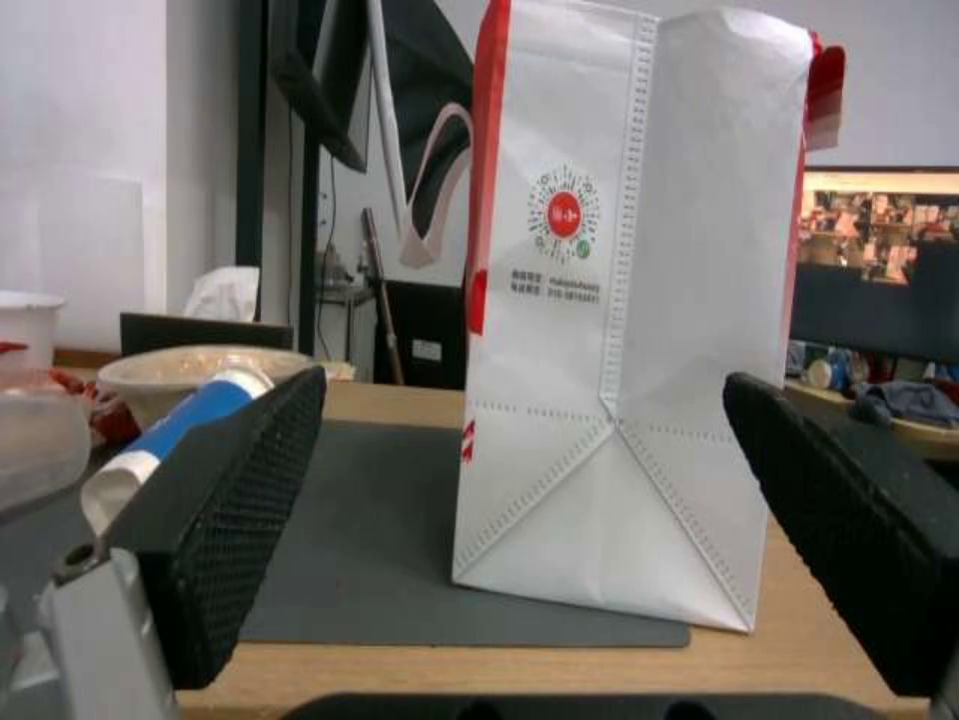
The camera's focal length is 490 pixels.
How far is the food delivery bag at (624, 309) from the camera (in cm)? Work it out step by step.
True size ≈ 18.4 cm
Endpoints: (466, 296), (790, 324)
Apparent size = √((790 - 466)² + (324 - 296)²) = 325 px
Distance from the camera = focal length · true size / apparent size = 490 · 18.4 / 325 = 27.7 cm
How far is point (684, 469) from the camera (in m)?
0.291
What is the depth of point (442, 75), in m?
1.374
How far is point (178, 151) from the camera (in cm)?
81.0
